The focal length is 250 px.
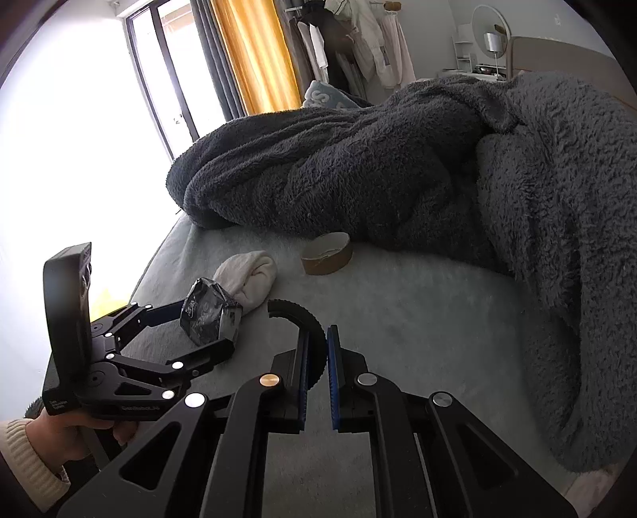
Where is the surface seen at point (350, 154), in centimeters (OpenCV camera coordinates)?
(3.2, -11.2, 22.0)

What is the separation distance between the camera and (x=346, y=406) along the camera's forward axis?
0.070 metres

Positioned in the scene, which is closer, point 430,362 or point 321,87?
point 430,362

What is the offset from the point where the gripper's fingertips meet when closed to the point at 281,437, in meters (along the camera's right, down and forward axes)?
(-0.025, 0.074, 0.003)

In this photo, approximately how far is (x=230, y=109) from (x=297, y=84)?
0.561 m

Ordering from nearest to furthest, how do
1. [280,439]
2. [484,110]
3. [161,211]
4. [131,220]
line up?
[280,439]
[484,110]
[131,220]
[161,211]

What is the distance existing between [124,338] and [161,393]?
4.06 inches

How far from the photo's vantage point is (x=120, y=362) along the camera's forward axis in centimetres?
11.2

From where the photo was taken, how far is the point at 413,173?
8.13 inches

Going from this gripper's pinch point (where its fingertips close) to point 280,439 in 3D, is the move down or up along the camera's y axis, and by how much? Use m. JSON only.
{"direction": "down", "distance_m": 0.075}

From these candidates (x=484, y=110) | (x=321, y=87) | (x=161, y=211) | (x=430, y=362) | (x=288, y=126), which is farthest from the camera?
(x=161, y=211)

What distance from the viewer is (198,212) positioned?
339mm

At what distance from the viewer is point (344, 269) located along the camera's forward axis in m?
0.251

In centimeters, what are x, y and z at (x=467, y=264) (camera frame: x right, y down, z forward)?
(15.2, -0.4, 21.4)

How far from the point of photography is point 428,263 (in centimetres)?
23.0

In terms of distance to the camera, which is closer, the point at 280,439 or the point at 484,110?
the point at 280,439

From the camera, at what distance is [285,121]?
346 millimetres

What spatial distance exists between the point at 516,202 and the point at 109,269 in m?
1.630

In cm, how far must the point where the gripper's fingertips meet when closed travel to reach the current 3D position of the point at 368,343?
6.5

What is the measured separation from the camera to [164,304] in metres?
0.262

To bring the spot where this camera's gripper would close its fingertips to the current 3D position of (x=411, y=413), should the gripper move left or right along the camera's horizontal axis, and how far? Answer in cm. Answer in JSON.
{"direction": "right", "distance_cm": 3.1}

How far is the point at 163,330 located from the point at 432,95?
0.431 m

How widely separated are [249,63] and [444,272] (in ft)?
6.595

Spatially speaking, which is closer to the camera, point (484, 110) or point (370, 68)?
point (484, 110)

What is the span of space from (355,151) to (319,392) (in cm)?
21.3

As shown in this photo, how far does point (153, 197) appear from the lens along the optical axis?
5.337 feet

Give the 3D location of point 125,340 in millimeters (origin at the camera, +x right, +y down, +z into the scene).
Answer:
(-171, 64, 162)
